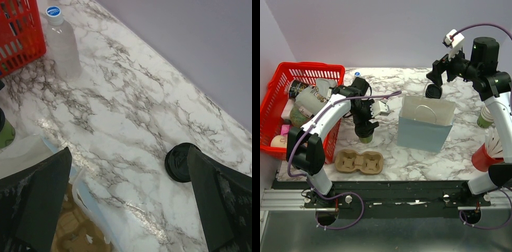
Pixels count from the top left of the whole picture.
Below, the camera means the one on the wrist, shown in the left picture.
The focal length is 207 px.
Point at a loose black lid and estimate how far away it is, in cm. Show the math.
Position in the image: (179, 163)
Opposite edges: (174, 180), (186, 143)
Span in pixels = √((186 − 174)² + (180 − 143)²) = 39 px
Real span ≈ 9.4 cm
Distance = focal length × real span / span in pixels = 207 × 9.4 / 39 = 49.9 cm
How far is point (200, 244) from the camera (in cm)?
48.5
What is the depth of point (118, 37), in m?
0.666
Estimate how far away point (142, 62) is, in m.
0.645
